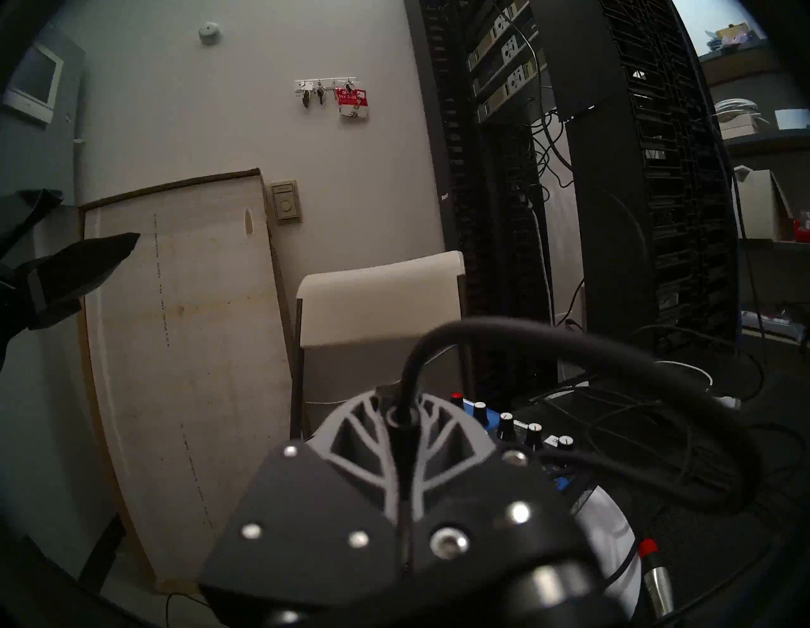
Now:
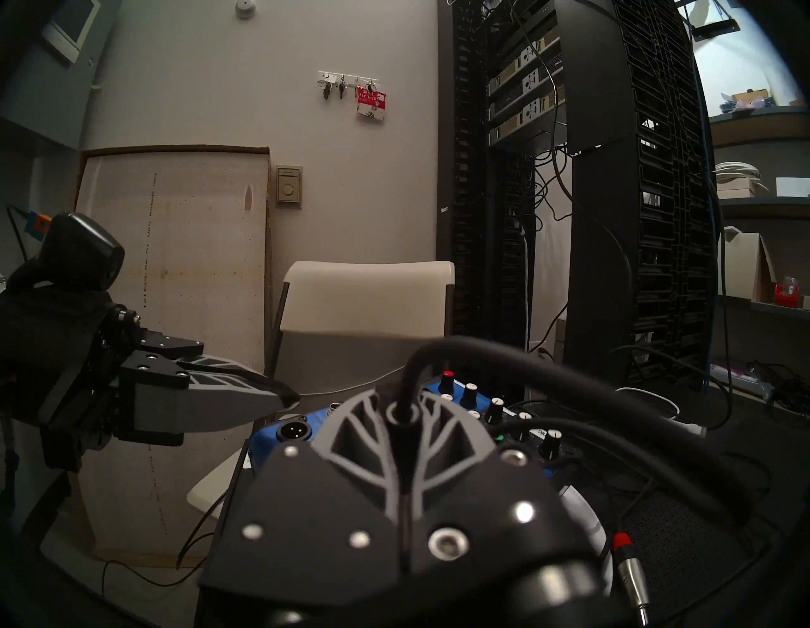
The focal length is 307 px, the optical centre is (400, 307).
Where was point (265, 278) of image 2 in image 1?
[278, 298]
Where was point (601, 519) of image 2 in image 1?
[629, 521]
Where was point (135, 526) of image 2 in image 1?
[193, 554]
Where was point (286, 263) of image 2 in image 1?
[297, 279]
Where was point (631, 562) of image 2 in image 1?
[657, 572]
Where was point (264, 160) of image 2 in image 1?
[257, 182]
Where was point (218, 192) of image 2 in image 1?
[218, 222]
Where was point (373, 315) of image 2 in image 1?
[389, 318]
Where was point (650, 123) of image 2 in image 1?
[639, 75]
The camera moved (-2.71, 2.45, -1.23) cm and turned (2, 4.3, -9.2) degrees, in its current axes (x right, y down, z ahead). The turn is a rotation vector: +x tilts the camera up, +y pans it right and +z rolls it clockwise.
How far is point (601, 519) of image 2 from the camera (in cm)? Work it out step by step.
Match in image 1: (629, 521)
Lens distortion: too large to triangulate
Estimated depth: about 19.3 cm
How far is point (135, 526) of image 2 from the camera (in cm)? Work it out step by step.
Match in image 1: (193, 554)
Lens distortion: too large to triangulate
Estimated depth: about 71.9 cm
